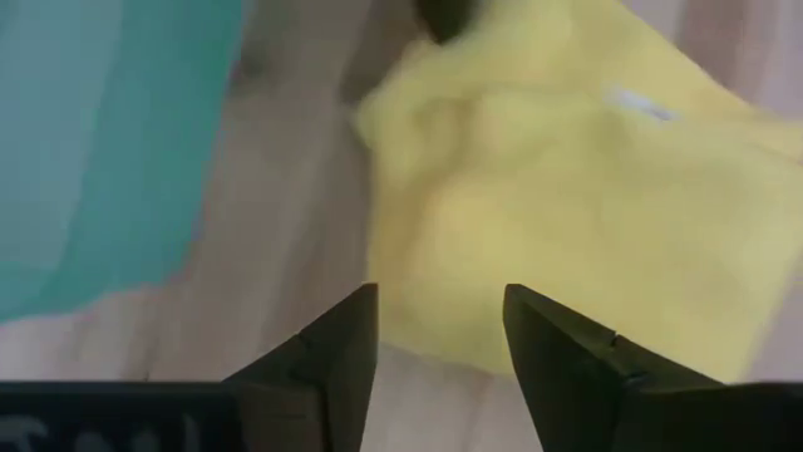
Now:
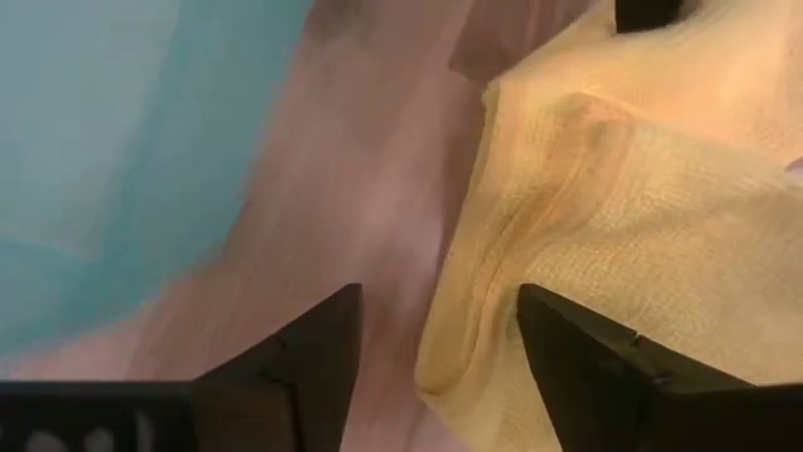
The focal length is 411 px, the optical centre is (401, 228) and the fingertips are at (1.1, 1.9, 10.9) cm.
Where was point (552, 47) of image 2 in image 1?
[399, 65]
